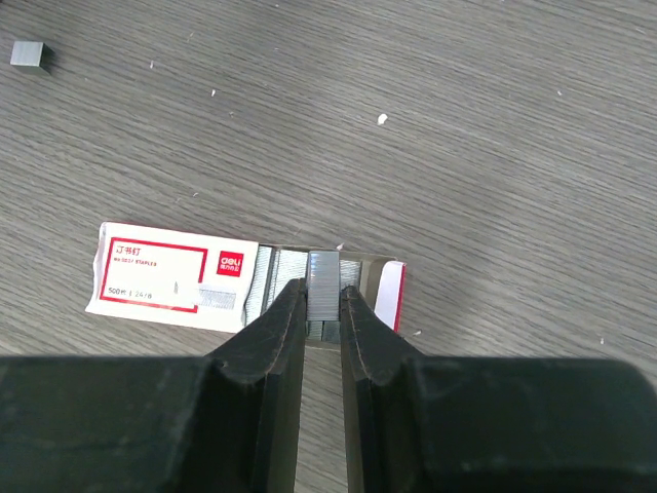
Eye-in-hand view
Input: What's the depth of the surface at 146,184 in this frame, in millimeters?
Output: 184
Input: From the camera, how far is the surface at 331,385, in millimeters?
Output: 167
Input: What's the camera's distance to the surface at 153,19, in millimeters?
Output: 196
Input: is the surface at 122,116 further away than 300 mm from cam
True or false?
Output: false
